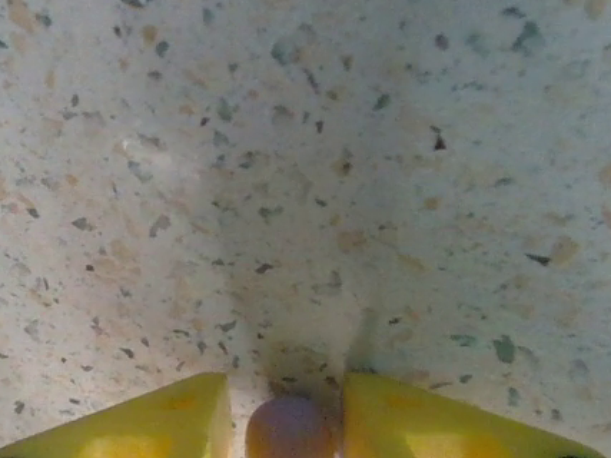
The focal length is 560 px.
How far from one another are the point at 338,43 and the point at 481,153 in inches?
0.88

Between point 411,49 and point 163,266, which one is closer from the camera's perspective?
point 411,49

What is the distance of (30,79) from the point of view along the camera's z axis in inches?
3.02

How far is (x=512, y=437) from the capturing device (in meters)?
0.070

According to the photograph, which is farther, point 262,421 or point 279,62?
point 262,421

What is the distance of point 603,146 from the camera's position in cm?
6.7

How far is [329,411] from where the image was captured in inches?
3.88

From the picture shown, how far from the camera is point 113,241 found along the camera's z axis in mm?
89

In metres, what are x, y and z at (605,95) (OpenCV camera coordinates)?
(0.034, -0.015, 0.064)

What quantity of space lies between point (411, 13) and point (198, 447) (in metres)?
0.056

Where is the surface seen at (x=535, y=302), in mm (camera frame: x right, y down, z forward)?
(32, 10, 80)

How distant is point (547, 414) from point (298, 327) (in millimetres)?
40

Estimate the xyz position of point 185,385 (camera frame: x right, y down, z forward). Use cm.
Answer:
(-1.8, 2.3, 8.4)

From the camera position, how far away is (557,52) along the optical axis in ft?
0.205

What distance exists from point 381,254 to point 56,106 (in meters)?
0.051

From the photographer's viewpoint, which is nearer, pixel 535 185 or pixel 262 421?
pixel 535 185

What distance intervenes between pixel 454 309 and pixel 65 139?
2.45 inches

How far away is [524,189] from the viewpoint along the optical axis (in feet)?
0.235

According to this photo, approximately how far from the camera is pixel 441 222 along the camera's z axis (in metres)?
0.076

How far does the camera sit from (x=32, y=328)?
0.103m
